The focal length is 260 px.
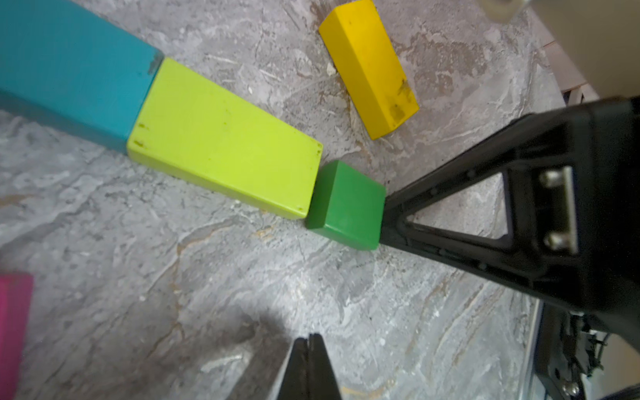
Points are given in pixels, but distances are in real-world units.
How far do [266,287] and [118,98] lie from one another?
0.07 metres

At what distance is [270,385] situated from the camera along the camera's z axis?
9.6 cm

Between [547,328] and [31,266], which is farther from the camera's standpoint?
[547,328]

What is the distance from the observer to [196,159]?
7.6cm

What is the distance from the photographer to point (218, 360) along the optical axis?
0.09m

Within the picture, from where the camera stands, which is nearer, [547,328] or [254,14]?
[254,14]

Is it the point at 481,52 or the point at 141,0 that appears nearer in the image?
the point at 141,0

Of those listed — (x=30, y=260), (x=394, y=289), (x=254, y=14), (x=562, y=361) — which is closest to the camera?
(x=30, y=260)

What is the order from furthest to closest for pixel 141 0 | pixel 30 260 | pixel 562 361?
pixel 562 361
pixel 141 0
pixel 30 260

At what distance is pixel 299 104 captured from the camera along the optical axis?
0.12m

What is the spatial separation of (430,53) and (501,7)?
88 millimetres

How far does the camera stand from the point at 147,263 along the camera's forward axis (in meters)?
0.08

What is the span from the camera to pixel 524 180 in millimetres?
98

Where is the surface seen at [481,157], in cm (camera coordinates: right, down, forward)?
(6.0, -1.5, 10.0)

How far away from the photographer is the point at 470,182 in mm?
104

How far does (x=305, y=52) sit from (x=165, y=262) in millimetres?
103

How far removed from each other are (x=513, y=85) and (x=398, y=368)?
27.5 centimetres

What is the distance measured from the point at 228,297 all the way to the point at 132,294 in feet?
0.10

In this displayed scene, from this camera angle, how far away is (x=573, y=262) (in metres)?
0.09

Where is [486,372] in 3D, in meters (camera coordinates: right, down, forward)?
(0.110, 0.107, 0.179)

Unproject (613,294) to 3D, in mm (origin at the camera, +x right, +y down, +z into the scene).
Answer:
(93, 28, 87)

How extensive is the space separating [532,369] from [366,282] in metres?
0.19

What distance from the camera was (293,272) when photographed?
0.11m
